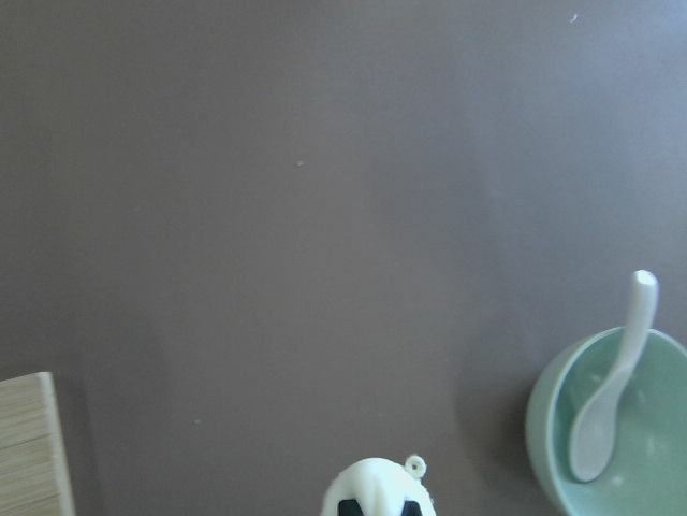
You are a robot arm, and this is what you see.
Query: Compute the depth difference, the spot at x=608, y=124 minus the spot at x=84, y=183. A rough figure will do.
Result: 12 cm, approximately.
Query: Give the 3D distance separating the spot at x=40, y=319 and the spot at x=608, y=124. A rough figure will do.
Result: It's about 44 cm.
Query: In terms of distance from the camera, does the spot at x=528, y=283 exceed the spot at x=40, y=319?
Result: yes
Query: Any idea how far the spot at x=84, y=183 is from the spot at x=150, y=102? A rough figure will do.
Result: It comes to 7 cm.
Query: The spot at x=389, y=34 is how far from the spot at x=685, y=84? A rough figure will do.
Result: Roughly 29 cm in a straight line.
